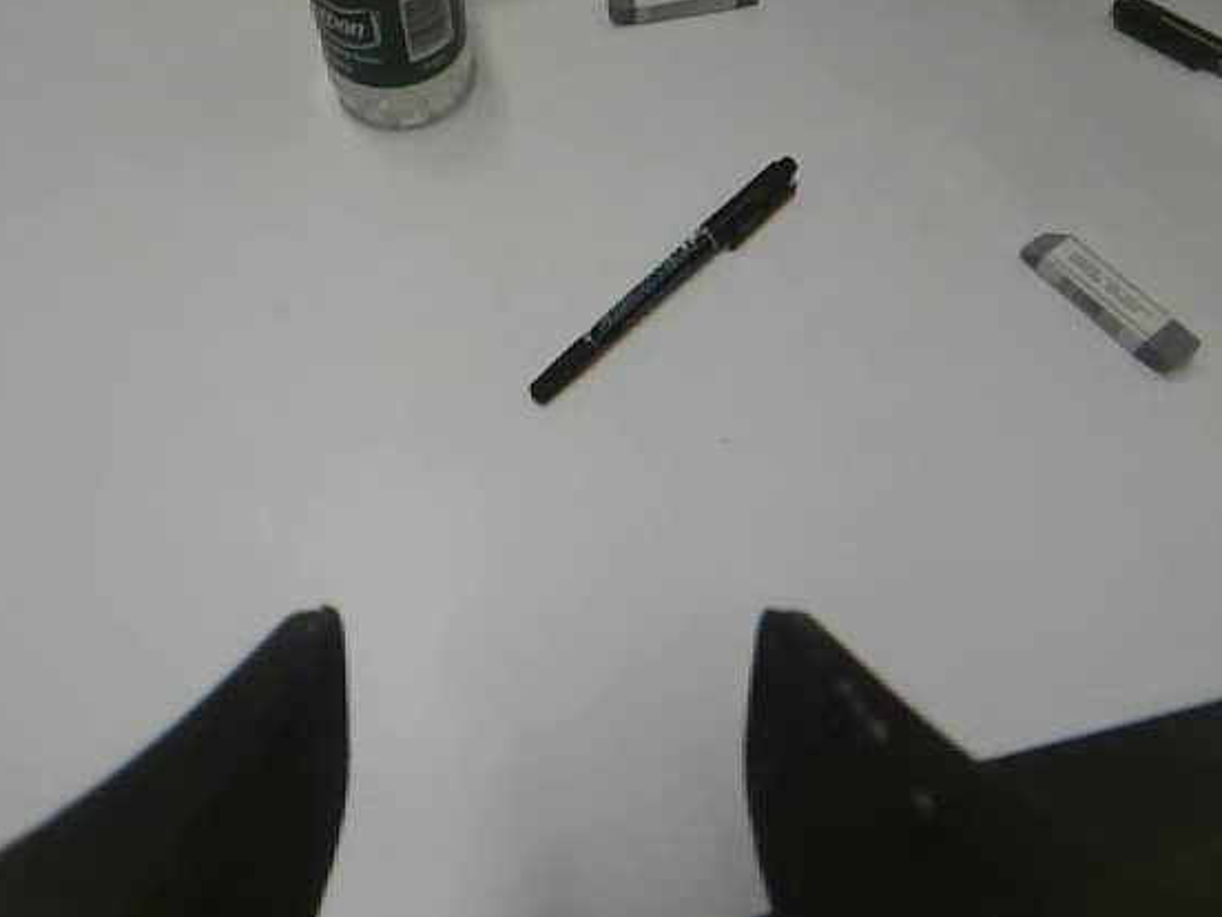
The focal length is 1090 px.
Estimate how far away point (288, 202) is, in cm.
42.2
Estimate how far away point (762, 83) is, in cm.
44.2
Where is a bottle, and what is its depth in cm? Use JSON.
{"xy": [386, 16], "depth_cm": 38.5}
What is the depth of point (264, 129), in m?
0.440
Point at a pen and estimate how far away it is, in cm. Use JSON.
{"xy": [663, 284], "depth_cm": 38.9}
